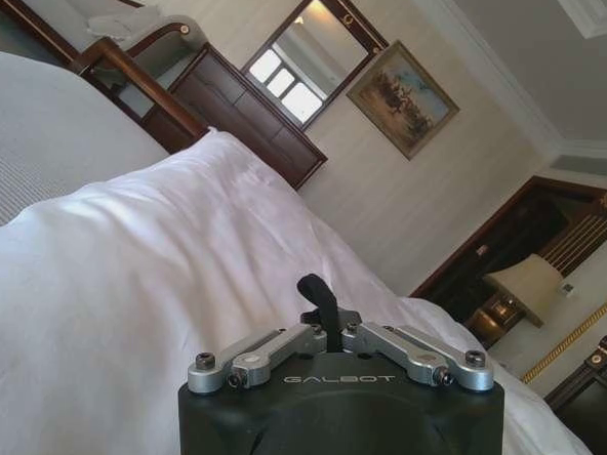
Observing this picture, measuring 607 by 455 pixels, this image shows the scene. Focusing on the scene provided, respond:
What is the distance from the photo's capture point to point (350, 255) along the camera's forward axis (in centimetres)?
115.0

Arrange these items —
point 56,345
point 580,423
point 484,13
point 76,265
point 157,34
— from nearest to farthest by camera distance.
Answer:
point 56,345 → point 76,265 → point 580,423 → point 157,34 → point 484,13

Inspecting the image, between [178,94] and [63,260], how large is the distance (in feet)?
9.387

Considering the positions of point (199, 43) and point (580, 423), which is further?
point (199, 43)

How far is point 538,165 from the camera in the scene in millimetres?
3670

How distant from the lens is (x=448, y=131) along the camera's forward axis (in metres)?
3.517

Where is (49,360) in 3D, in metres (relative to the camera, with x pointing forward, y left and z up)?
(0.147, 0.093, -0.049)

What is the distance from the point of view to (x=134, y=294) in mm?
214

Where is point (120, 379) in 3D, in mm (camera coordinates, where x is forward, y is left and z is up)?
(166, 75, -63)

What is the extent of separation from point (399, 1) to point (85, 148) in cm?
315.5

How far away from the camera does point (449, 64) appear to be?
11.084ft

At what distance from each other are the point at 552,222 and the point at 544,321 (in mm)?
1429

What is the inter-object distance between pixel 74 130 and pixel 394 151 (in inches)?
117.57

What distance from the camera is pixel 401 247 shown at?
3.733 metres

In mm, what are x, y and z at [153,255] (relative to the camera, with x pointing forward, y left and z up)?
(267, 99, -19)

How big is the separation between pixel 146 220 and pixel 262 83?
3.152 meters

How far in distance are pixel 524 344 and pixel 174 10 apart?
341.8 cm

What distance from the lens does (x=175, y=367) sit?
0.197 metres

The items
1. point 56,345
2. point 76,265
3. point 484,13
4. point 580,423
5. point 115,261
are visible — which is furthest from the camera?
point 484,13

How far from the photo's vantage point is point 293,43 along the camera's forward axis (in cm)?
319.2

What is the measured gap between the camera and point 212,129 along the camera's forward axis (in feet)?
4.963

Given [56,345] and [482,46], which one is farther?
[482,46]

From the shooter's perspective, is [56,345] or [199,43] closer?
[56,345]
